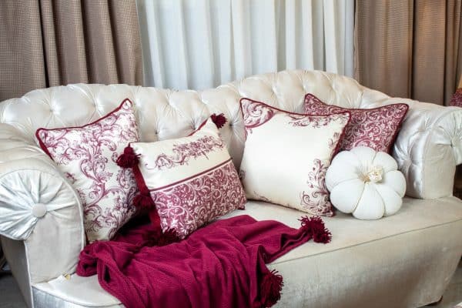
From the viewpoint of this photo, the blanket tassel @ (316, 229) is 2.63 meters away.
The estimated width of the blanket tassel @ (316, 229) is 0.07 meters.
From the lens, the burgundy patterned pillow @ (97, 167) is about 2.67 meters away.
In reality, the corner tassel on pillow @ (160, 237) is 0.07 meters wide.
The segment joining the burgundy patterned pillow @ (97, 167) and the corner tassel on pillow @ (160, 237) has a length of 0.36 meters.
Judging from the image, the blanket tassel @ (316, 229) is about 0.14 meters long.
The corner tassel on pillow @ (160, 237) lies at roughly 2.62 meters from the camera.
